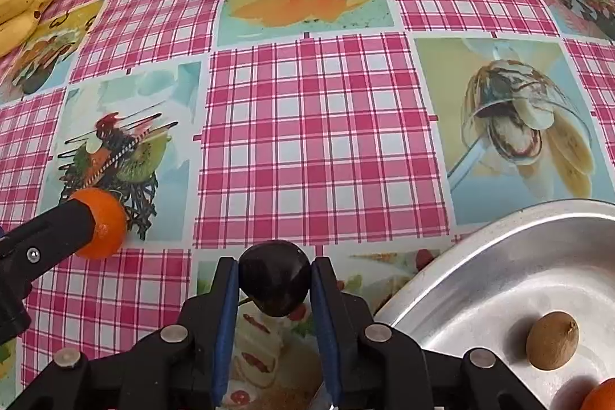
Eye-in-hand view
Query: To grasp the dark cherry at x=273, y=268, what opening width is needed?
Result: 2.5 centimetres
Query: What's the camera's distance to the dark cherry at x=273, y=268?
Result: 11.5 centimetres
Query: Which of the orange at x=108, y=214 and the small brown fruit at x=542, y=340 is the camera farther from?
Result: the orange
